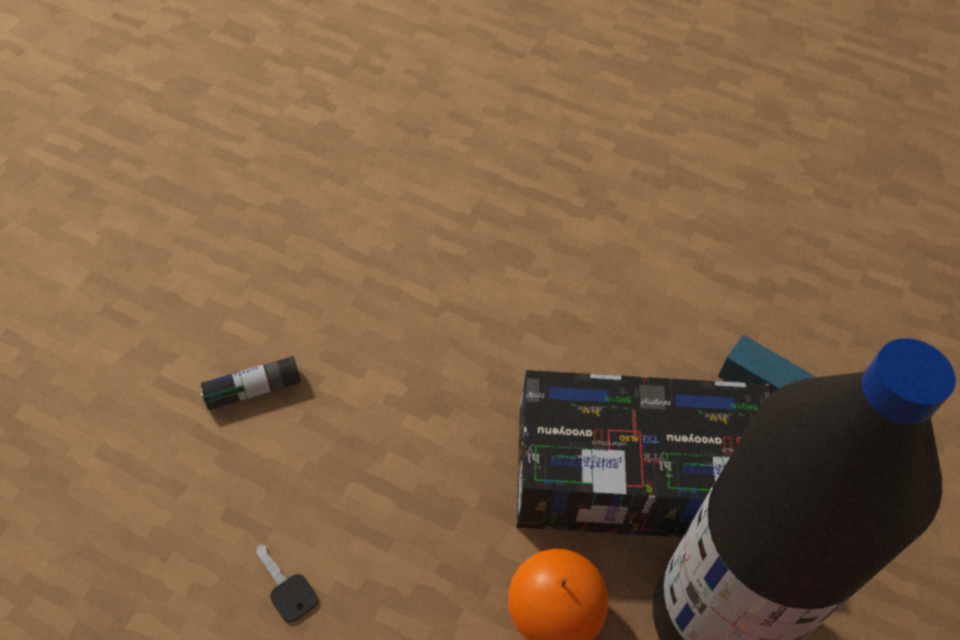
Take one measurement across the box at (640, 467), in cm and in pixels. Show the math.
Real size ≈ 10.7 cm
Endpoints: (636, 534), (646, 377)
Size in pixels = √((646 - 636)² + (534 - 377)²) = 157 px
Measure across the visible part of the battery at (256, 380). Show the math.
Real size ≈ 7.1 cm
Endpoints: (202, 397), (297, 368)
Size in pixels = √((297 - 202)² + (397 - 368)²) = 99 px
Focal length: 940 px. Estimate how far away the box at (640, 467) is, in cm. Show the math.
Distance = focal length · real size / size in pixels = 940 · 10.7 / 157 = 64.1 cm
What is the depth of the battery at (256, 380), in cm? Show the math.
Distance = focal length · real size / size in pixels = 940 · 7.1 / 99 = 67.4 cm
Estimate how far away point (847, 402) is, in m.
0.386
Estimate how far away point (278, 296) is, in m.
0.752
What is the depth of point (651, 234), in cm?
80.3
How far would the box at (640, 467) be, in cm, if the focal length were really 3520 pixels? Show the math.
Distance = focal length · real size / size in pixels = 3520 · 10.7 / 157 = 239.9 cm
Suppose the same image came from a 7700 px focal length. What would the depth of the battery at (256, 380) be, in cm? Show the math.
Distance = focal length · real size / size in pixels = 7700 · 7.1 / 99 = 552.2 cm
